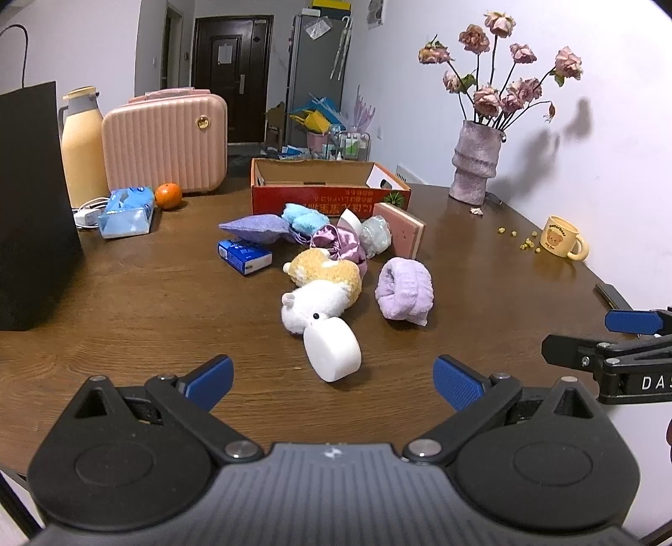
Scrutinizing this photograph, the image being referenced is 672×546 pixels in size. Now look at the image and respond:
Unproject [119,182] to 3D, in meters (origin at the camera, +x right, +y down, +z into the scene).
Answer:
(-0.515, -0.236, 0.598)

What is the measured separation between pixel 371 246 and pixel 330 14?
10.625 ft

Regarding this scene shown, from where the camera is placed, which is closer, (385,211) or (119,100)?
(385,211)

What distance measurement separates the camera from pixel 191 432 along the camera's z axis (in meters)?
0.064

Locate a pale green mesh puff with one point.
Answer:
[376, 235]

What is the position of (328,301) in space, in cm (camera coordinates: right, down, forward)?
(-0.7, 2.4, 35.6)

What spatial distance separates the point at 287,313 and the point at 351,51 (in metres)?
3.135

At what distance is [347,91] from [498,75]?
222.2cm

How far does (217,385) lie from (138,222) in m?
0.524

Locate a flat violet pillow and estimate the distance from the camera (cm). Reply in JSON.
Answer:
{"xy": [256, 227], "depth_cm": 43.0}

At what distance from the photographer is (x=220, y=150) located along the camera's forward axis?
0.645 m

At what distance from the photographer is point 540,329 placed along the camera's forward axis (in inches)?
16.32

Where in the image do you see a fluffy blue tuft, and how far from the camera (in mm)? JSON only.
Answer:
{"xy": [305, 219], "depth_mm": 522}

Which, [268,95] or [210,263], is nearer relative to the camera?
[210,263]

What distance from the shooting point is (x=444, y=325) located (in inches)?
15.99

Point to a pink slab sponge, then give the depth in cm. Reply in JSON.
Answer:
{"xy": [399, 229], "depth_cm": 51.7}

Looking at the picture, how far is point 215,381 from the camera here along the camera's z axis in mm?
117

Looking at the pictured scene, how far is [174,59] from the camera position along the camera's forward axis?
295.8cm

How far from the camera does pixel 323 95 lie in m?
2.858

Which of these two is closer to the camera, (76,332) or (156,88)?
(76,332)

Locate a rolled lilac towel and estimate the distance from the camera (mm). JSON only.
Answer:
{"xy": [404, 290], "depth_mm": 372}

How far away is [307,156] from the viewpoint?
114.69 inches

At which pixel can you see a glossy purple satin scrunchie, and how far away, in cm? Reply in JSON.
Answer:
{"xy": [340, 246], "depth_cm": 47.1}
